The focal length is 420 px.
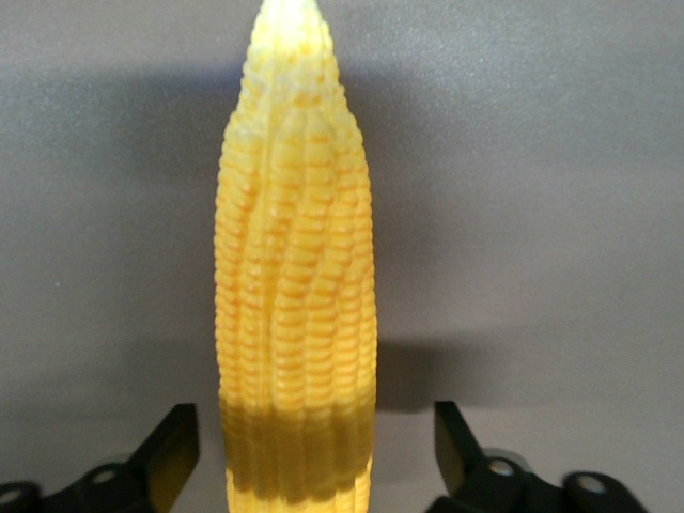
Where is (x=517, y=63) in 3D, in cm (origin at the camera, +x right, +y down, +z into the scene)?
(5.1, -5.7, 12.0)

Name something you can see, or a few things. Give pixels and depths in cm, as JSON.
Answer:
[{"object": "corn", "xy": [296, 288], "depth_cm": 10.8}]

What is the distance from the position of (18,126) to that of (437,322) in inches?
5.91

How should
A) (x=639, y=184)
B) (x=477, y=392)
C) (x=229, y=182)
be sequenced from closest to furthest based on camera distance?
(x=229, y=182)
(x=639, y=184)
(x=477, y=392)

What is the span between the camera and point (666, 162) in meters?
0.130

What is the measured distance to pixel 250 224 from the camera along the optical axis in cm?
10.7

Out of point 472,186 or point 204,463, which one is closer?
point 472,186

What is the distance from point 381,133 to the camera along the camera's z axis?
5.01 inches

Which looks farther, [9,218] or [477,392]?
[477,392]

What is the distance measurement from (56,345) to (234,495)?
0.286ft

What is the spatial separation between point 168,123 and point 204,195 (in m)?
0.024

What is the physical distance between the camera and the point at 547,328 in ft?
0.495

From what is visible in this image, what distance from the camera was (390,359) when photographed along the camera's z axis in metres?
0.156

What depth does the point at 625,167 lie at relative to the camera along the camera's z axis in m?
0.131

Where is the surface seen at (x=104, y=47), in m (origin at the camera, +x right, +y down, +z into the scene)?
(-0.070, -0.061, 0.119)

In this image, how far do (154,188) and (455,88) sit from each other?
99mm

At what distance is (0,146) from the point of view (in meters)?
0.128

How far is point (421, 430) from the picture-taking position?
0.547 feet
